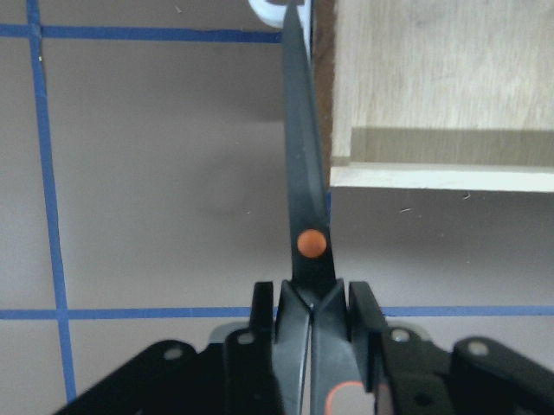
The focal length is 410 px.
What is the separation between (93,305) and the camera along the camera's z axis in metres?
0.36

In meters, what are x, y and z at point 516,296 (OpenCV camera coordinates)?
(0.214, 0.084, 0.372)

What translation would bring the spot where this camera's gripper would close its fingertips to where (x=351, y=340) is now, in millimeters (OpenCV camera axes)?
(13, 10, -11)

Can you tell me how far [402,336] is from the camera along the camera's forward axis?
0.11 metres

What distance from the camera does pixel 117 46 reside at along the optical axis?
0.32m

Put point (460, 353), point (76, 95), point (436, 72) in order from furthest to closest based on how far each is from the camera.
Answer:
1. point (76, 95)
2. point (436, 72)
3. point (460, 353)

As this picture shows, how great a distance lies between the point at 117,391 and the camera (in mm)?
90

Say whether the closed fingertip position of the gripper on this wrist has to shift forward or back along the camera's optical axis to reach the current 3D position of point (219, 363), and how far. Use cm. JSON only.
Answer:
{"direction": "back", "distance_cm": 5.7}

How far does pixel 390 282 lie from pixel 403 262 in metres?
0.02

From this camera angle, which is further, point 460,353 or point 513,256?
point 513,256

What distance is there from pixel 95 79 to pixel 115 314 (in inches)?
7.96

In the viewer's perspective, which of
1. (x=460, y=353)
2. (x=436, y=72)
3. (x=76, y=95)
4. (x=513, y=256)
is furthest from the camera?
(x=513, y=256)

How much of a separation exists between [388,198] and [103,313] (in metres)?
0.27

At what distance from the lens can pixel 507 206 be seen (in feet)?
1.16

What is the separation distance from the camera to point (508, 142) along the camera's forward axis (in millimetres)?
323

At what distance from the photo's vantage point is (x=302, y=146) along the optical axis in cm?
13.9

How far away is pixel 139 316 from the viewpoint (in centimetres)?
36.3

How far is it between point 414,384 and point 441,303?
315 millimetres

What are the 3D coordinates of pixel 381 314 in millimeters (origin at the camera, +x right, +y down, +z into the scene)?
(31, 34, 129)

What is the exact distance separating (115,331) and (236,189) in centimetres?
17.0

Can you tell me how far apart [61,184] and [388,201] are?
0.28 metres

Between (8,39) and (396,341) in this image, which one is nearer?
(396,341)

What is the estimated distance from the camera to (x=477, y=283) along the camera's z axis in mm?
368

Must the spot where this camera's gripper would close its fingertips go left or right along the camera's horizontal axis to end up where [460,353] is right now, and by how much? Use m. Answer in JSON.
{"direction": "right", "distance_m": 0.034}

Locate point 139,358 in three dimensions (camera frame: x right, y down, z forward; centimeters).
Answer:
(-3.7, 3.9, 10.4)

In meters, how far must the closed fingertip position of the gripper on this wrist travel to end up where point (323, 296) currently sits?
0.02

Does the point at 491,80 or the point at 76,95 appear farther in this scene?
the point at 76,95
